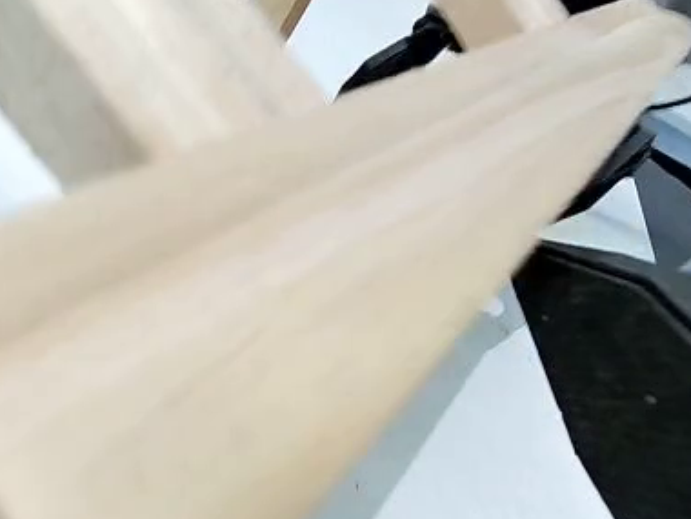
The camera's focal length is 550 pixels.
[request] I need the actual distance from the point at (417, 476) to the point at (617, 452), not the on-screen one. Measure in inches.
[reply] 5.8 in
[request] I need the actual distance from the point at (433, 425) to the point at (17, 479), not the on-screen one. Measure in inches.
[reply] 8.1 in
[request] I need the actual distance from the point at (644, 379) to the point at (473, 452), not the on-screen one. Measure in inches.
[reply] 6.8 in
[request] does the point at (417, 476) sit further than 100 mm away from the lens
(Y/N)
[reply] Y
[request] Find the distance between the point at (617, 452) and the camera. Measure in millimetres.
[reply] 73 mm
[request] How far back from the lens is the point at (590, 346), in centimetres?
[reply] 7.8 cm
